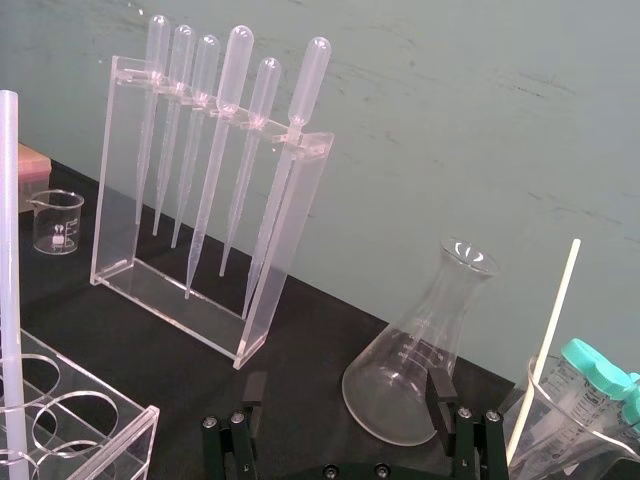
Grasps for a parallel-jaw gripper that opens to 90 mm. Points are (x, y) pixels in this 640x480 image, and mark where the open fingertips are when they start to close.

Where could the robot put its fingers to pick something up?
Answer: [[15, 226], [94, 229]]

